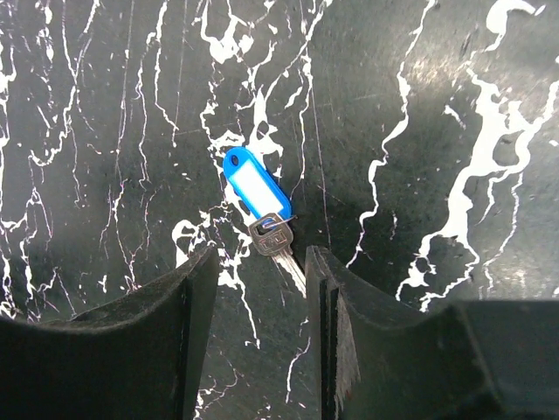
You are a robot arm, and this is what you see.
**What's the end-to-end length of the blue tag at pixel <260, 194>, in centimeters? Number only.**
4.0

